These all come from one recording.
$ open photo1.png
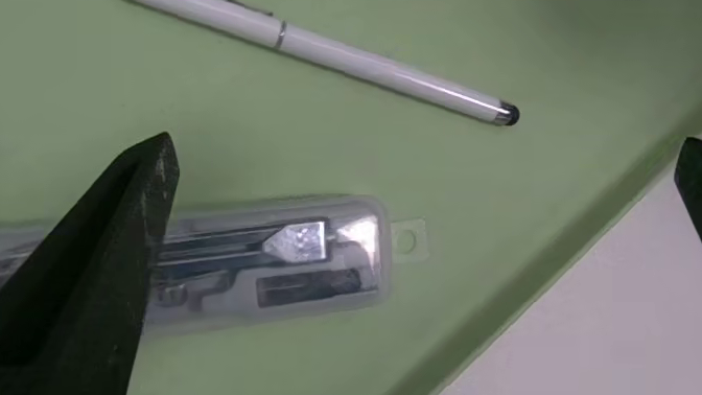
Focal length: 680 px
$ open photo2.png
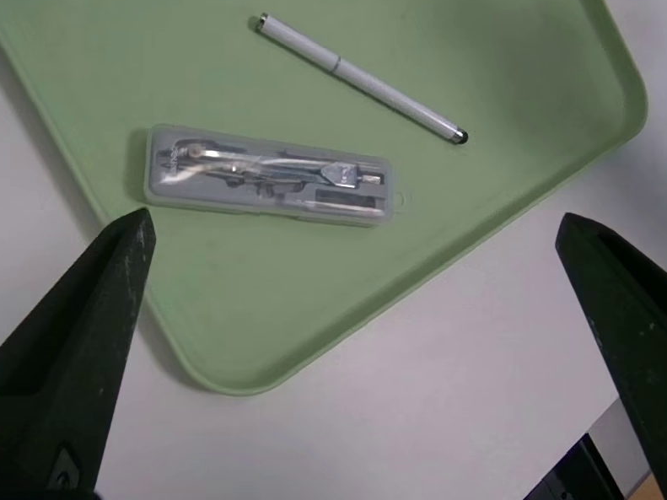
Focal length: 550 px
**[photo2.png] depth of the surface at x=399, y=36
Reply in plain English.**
0.324 m, roughly.

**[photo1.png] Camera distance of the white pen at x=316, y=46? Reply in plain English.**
I'd say 0.214 m.

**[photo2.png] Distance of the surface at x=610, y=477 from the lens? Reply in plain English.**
0.482 m, roughly.

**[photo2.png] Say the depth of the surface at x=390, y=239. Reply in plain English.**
Around 0.301 m.

